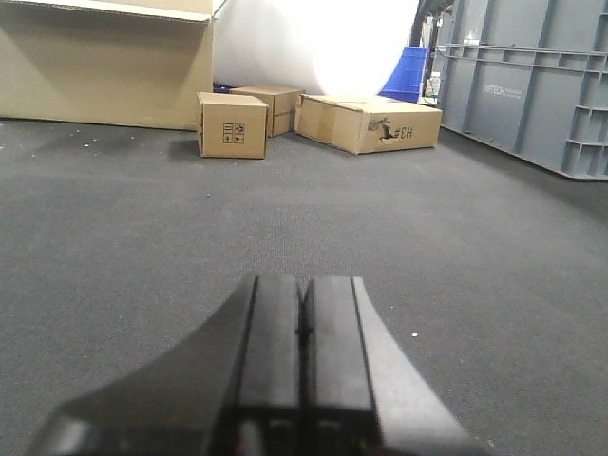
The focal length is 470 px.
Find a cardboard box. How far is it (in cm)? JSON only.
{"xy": [357, 125], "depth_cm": 91.4}
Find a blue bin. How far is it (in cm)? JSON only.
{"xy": [402, 87], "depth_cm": 156.3}
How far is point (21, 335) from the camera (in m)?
0.330
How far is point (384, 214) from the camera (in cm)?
61.9
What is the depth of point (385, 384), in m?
0.079
